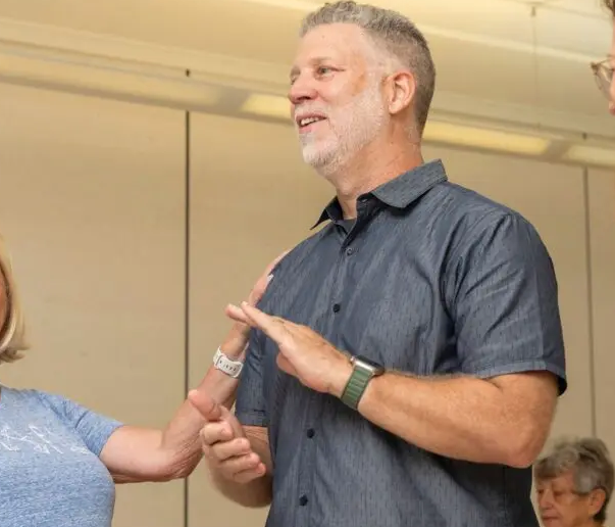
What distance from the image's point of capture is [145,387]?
6.89 m

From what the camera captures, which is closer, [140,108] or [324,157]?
[324,157]

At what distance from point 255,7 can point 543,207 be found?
2.58 metres

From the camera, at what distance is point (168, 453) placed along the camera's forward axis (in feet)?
9.45

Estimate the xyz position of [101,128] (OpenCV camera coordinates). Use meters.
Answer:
(-0.93, -0.61, 6.98)

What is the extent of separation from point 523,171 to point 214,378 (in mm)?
5633

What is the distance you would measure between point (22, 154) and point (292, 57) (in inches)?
49.4

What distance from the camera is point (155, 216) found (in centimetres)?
705

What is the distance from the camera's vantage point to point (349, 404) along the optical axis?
7.02 feet

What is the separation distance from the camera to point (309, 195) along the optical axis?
7.50 meters

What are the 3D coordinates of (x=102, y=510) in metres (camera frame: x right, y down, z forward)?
(-0.36, 0.44, 2.69)

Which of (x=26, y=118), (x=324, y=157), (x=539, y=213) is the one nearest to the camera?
(x=324, y=157)

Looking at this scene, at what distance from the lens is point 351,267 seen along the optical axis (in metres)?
2.40

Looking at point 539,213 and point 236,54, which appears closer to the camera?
point 236,54

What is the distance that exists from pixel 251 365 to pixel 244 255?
469 cm

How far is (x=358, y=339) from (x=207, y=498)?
4851 millimetres

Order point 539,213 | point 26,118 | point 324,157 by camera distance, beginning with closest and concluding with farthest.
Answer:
point 324,157
point 26,118
point 539,213

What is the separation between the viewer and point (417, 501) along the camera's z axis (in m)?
2.19

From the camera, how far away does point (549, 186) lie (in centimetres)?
825

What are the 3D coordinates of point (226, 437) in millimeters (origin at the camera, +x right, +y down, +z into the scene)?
(-125, 270, 2367)

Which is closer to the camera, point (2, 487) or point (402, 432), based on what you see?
point (402, 432)

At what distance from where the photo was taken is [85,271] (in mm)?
6821

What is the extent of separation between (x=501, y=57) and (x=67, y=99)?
1.95 metres
